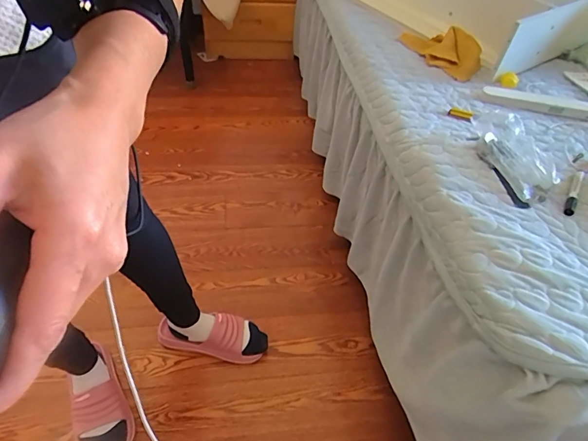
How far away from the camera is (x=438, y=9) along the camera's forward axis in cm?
114.7

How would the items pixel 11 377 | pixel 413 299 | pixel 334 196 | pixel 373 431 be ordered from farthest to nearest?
pixel 334 196
pixel 373 431
pixel 413 299
pixel 11 377

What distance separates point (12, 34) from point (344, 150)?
2.510 feet

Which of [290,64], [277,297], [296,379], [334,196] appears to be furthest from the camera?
[290,64]

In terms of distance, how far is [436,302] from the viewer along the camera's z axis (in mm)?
584

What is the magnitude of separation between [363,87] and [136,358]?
80.2cm

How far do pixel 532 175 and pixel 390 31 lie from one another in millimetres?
647

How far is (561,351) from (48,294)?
0.493 metres

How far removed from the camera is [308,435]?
0.796 metres

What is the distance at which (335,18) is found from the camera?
114.2 cm

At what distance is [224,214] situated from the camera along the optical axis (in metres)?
1.173

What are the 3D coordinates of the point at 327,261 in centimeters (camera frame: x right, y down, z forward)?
(9.1, 11.2, 107.2)

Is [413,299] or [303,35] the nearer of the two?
[413,299]

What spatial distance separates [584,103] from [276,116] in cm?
100.2

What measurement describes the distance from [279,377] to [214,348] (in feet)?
0.519

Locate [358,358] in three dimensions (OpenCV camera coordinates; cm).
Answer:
(14.9, 31.6, 90.1)

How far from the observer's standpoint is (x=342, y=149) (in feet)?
3.429

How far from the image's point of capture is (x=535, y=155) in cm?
66.2

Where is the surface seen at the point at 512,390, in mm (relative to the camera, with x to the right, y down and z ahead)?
(247, 192, 443)

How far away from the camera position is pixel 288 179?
4.270ft

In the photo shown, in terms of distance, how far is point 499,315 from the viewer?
1.537ft

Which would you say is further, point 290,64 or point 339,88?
point 290,64

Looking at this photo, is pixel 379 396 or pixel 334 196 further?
pixel 334 196
